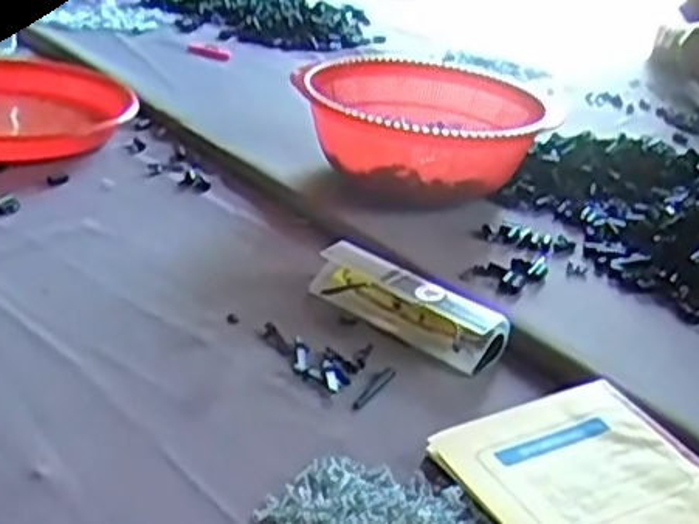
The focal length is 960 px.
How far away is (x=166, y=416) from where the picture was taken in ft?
1.943

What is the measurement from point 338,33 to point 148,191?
64.4cm

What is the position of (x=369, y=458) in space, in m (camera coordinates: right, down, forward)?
(0.012, 0.119, 0.582)

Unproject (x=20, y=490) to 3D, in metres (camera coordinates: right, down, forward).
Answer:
(-0.175, 0.122, 0.517)

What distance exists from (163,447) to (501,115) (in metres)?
0.586

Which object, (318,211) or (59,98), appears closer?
(318,211)

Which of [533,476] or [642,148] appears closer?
[533,476]

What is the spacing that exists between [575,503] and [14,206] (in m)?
0.547

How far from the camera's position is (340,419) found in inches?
24.02

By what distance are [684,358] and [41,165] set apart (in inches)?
24.14

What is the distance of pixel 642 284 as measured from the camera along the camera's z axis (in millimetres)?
786

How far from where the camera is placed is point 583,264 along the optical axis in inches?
32.11

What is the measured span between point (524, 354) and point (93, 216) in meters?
0.393

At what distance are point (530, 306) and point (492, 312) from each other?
8.4cm

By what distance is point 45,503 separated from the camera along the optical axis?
511mm

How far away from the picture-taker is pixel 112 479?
53.5 cm

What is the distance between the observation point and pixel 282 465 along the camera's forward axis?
55.8cm

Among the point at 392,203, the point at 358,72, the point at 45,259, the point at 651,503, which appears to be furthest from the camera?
the point at 358,72

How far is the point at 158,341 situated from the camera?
0.666 meters

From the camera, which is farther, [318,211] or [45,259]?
[318,211]

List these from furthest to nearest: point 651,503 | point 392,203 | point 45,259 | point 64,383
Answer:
point 392,203 → point 45,259 → point 64,383 → point 651,503

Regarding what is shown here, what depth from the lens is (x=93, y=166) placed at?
0.946m

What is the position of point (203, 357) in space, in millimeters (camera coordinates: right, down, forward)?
(-99, 65, 654)
